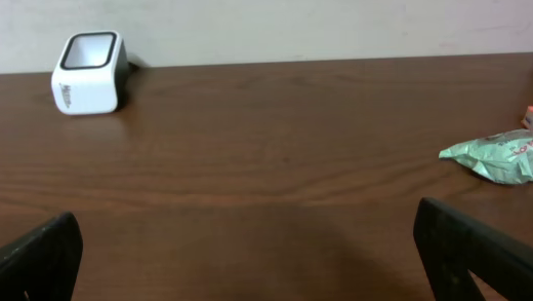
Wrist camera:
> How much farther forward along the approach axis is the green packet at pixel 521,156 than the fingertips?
It's 19.3 cm.
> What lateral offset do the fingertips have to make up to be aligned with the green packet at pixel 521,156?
That's 26.1 cm to the right.
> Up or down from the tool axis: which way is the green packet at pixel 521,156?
It's down in the gripper's frame.
